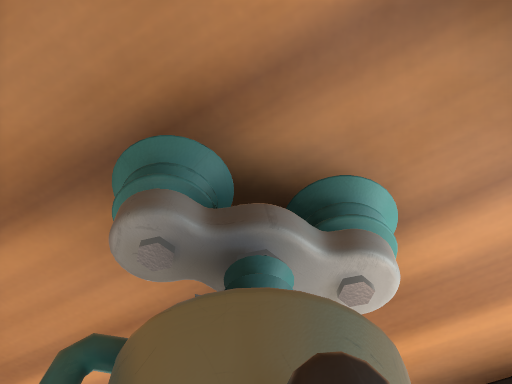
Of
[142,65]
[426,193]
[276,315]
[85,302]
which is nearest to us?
[276,315]

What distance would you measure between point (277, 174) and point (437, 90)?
0.145 feet

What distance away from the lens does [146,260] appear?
103 mm

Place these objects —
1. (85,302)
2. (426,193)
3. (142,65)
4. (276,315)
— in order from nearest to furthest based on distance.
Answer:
(276,315)
(142,65)
(426,193)
(85,302)

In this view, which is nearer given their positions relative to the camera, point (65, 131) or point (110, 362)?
point (110, 362)

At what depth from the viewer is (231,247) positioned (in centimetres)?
10.4

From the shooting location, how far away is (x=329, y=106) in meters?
0.11

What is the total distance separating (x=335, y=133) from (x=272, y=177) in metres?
0.02

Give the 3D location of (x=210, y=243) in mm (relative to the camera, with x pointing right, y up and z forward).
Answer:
(-10, -12, 103)

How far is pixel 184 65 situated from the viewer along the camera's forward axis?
0.10 m

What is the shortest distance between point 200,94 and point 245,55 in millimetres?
14

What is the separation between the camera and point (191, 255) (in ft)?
0.34

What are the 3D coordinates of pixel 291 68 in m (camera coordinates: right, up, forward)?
(0.008, 0.028, 0.106)

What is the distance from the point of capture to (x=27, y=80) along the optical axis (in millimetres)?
107

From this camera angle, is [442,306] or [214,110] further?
[442,306]

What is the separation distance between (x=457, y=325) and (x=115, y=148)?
12.6cm

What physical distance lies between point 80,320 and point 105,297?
16 millimetres

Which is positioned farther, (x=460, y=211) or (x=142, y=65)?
(x=460, y=211)

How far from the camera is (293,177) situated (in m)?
0.12

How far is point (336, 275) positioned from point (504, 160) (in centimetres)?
5.5

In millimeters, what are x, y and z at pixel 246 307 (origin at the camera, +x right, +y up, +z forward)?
(-1, -16, 65)

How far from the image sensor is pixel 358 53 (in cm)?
10.4

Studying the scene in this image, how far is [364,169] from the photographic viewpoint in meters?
0.12
